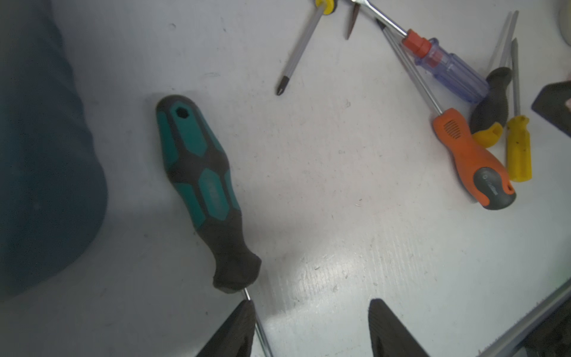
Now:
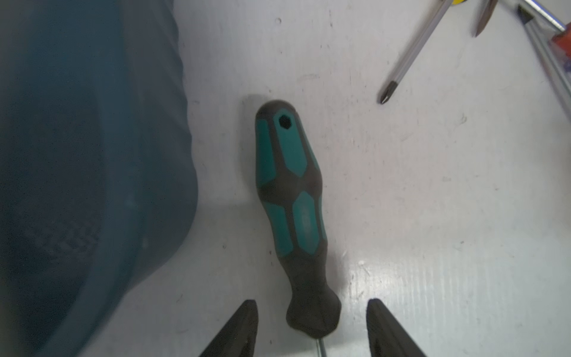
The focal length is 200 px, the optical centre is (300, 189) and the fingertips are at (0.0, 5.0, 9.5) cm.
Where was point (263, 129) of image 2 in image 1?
[162, 120]
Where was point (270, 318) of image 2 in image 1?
[202, 292]
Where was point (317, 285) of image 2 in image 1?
[234, 247]
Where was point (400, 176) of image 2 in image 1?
[303, 153]
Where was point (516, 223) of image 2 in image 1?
[398, 180]
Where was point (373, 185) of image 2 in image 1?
[281, 163]
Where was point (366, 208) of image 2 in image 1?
[279, 183]
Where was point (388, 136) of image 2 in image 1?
[289, 121]
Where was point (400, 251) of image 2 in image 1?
[312, 214]
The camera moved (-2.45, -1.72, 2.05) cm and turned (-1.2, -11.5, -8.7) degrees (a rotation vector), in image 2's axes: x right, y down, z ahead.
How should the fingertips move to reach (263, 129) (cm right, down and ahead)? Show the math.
Match in image 1: (162, 120)
Lens distortion: small
With the camera's turn undone = (162, 120) rotated by (1.2, 11.5, 8.7) degrees = (224, 107)
Parallax in x = 224 - 263 = -39 px
Pixels from centre = 224 - 300 = -76 px
Depth = (focal length * move right - pixels from centre * move ahead) / parallax = (200 * (-2.45) - (-76) * 2.05) / (-39) = (-490 - (-155.8)) / (-39) = -334.2 / (-39) = 8.6 cm
Right of the camera ~ -1.6 cm
Down from the camera ~ -2.4 cm
From the fingertips = (right, down, depth) - fingertips = (-1.6, -2.4, 8.6) - (0.0, 5.0, 9.5) = (-1.6, -7.4, -0.9) cm
Between the fingers? no
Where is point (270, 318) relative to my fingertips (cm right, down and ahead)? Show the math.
Match in image 1: (202, 292)
Lens distortion: small
With the camera's turn undone = (202, 292) rotated by (1.2, 11.5, 8.7) degrees = (236, 267)
Parallax in y = 267 - 318 = -51 px
Pixels from centre = 267 - 189 = 78 px
Depth = (focal length * move down - pixels from centre * move ahead) / parallax = (200 * (-1.72) - 78 * 2.05) / (-51) = (-344 - 159.9) / (-51) = -503.9 / (-51) = 9.9 cm
Right of the camera ~ -1.5 cm
Down from the camera ~ 6.0 cm
From the fingertips = (right, down, depth) - fingertips = (-1.5, 6.0, 9.9) - (0.0, 5.0, 9.5) = (-1.5, 1.0, 0.4) cm
Between the fingers? yes
